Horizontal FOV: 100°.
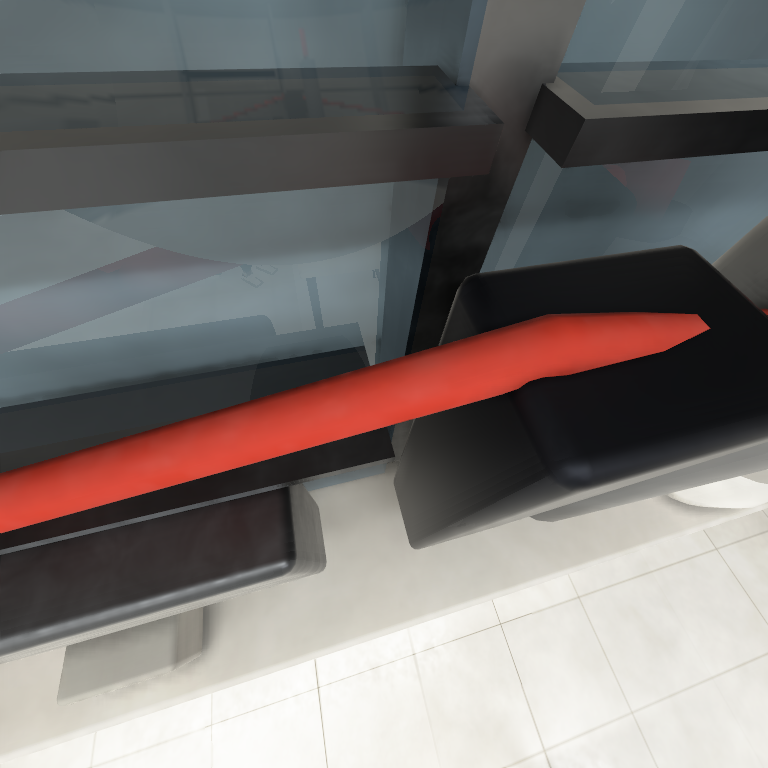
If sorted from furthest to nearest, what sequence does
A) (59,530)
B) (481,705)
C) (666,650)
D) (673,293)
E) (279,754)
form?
(666,650) → (481,705) → (279,754) → (59,530) → (673,293)

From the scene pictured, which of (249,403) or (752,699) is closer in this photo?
(249,403)

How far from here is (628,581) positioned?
188.7 centimetres

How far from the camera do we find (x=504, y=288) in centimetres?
27.1

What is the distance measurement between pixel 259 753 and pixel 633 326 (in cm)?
225.2

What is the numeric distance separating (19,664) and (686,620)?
9.412ft

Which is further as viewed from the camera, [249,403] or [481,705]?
[481,705]

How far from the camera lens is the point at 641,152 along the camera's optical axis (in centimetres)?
24.3

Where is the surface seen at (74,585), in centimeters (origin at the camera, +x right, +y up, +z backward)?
(-36.1, -23.5, -37.1)

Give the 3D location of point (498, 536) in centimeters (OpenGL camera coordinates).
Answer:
(34.4, -45.9, -95.7)

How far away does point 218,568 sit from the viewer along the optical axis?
15.23 inches

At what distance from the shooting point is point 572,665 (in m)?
1.677

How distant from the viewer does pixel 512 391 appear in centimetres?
23.5

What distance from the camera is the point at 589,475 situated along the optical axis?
0.651ft

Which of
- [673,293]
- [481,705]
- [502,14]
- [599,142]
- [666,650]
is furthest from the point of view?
[666,650]

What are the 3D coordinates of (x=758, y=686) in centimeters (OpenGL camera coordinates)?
(197.2, -159.3, -167.6)

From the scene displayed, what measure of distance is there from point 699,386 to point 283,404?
303 millimetres

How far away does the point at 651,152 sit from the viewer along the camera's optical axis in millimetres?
246

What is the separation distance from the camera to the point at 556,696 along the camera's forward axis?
5.289ft

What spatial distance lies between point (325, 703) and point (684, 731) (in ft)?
5.833

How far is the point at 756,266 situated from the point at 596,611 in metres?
2.196

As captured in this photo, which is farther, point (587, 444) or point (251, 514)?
point (251, 514)

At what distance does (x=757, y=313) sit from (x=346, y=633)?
0.985m
